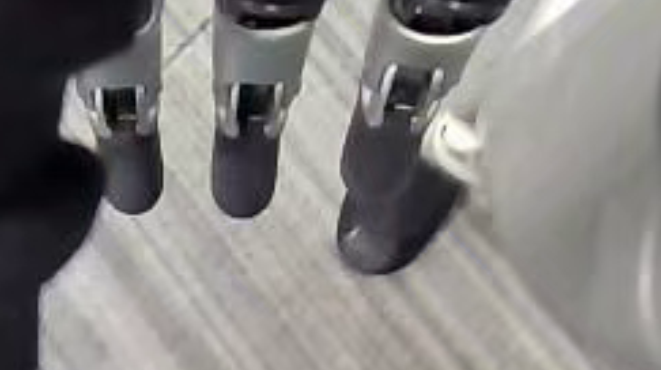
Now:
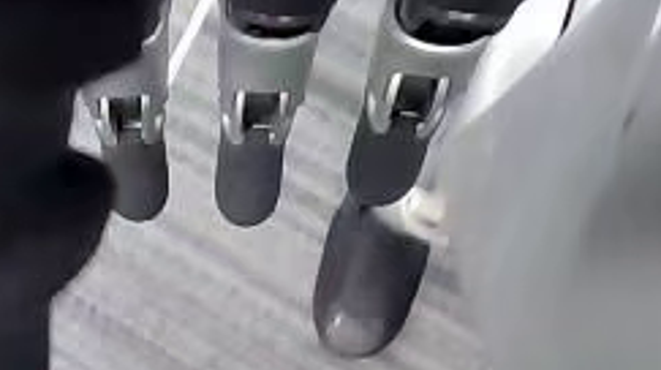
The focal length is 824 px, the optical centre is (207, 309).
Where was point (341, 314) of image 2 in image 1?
[360, 227]
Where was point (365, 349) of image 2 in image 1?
[376, 267]
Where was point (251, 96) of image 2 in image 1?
on the gripper
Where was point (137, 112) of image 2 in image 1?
on the gripper
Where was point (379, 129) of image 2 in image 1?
on the gripper
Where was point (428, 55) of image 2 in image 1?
on the gripper
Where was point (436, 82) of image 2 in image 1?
on the gripper
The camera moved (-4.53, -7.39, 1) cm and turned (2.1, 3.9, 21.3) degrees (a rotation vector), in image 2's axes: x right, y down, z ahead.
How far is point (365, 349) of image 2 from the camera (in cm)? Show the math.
Same point in image 1: (376, 267)
Lens distortion: small
With the camera's turn undone = (376, 267) rotated by (-2.1, -3.9, -21.3) degrees = (298, 249)
Disparity in y = 249 - 349 = -100 px
Pixels from centre = 249 - 309 = -60 px
Depth = (focal length * move down - pixels from centre * move ahead) / disparity = (824 * (-7.39) - (-60) * 1) / (-100) = (-6089.36 - (-60)) / (-100) = -6029.36 / (-100) = 60.3 cm
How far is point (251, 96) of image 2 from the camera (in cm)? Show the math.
Same point in image 1: it moves with the camera, so can't triangulate
Depth ~ 16.8 cm
